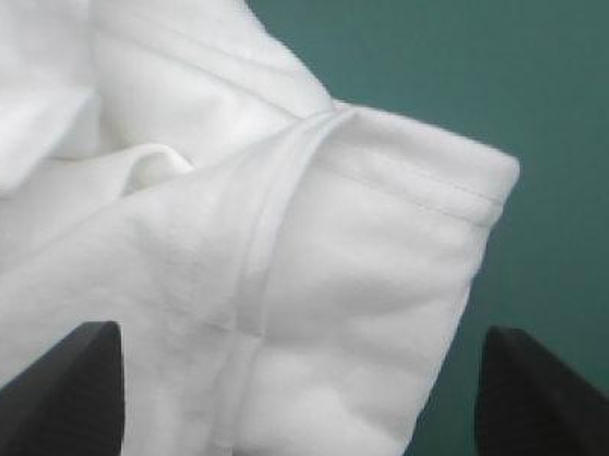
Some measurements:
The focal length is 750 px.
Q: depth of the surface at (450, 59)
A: 23.3 cm.
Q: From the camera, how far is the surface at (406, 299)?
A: 20.6 cm.
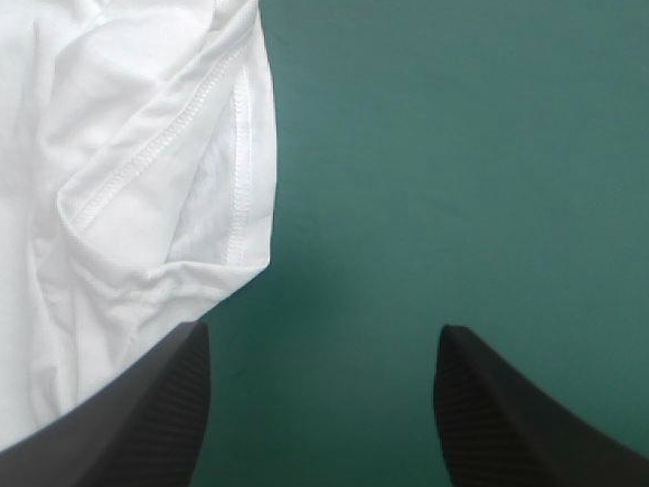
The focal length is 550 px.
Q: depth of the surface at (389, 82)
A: 26.6 cm.
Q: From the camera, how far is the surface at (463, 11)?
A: 27.1 cm.
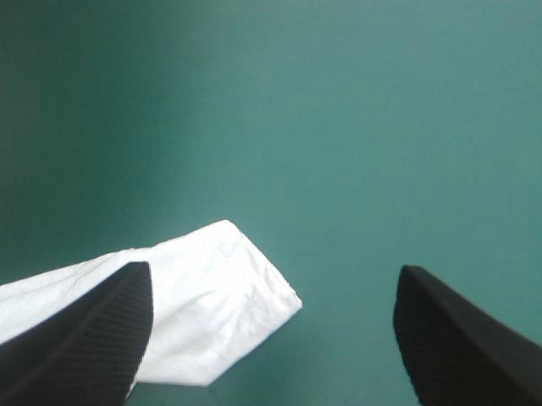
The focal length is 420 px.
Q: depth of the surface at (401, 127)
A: 37.7 cm.
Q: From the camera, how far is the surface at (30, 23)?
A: 39.7 cm.
